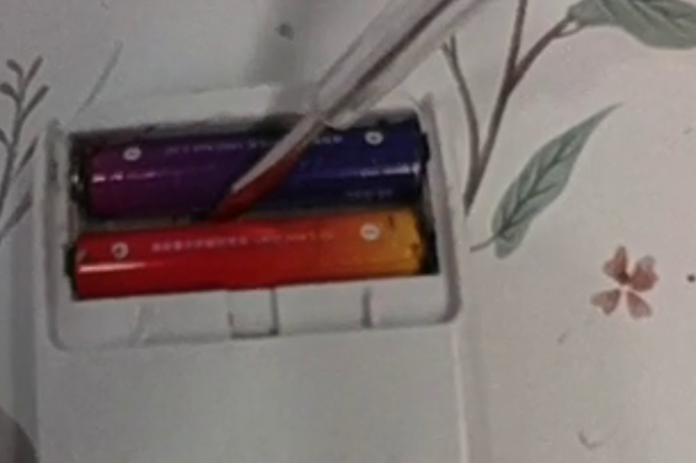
What's the camera's distance to the red-orange battery at <268, 252> in metres? Tell me briefly. It's roughly 0.09 m from the lens.
What's the overall length of the red-orange battery at <268, 252> in metres? Tell me briefly. It measures roughly 0.04 m.
Looking at this photo, what's the depth of the purple battery at <142, 176> in metres? Tell me briefly. 0.10 m from the camera.
dist the red-orange battery at <268, 252> to the purple battery at <142, 176> in metres? Tell me briefly. About 0.02 m.
